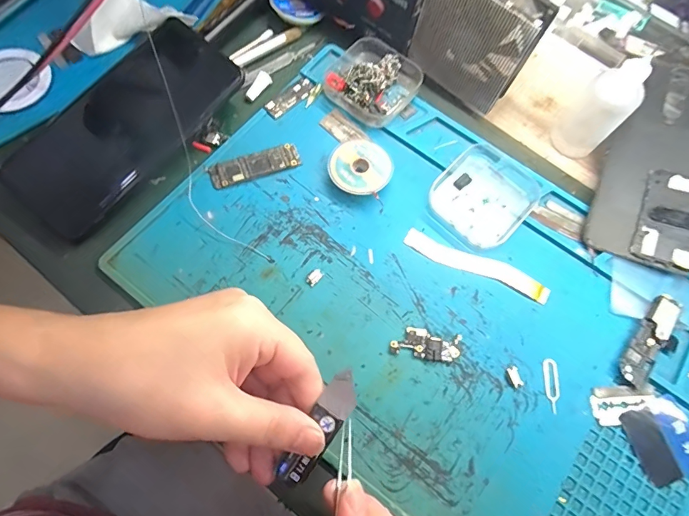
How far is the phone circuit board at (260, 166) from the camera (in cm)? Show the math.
Edge pixels: (210, 179), (298, 153)
Real span ≈ 6.6 cm
Span in pixels = √((298 - 210)² + (179 - 153)²) = 92 px
Focal length ≈ 420 px
Depth = focal length × real span / span in pixels = 420 × 6.6 / 92 = 30.1 cm
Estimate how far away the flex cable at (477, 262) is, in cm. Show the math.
Edge pixels: (404, 236), (549, 294)
Real span ≈ 10.7 cm
Span in pixels = √((549 - 404)² + (294 - 236)²) = 156 px
Depth = focal length × real span / span in pixels = 420 × 10.7 / 156 = 28.8 cm
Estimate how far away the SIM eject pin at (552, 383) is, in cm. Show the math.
Edge pixels: (549, 358), (555, 414)
Real span ≈ 3.5 cm
Span in pixels = √((555 - 549)² + (414 - 358)²) = 56 px
Depth = focal length × real span / span in pixels = 420 × 3.5 / 56 = 26.2 cm
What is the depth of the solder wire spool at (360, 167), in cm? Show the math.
Edge pixels: (326, 167), (393, 167)
Real span ≈ 4.8 cm
Span in pixels = 393 - 326 = 67 px
Depth = focal length × real span / span in pixels = 420 × 4.8 / 67 = 30.1 cm
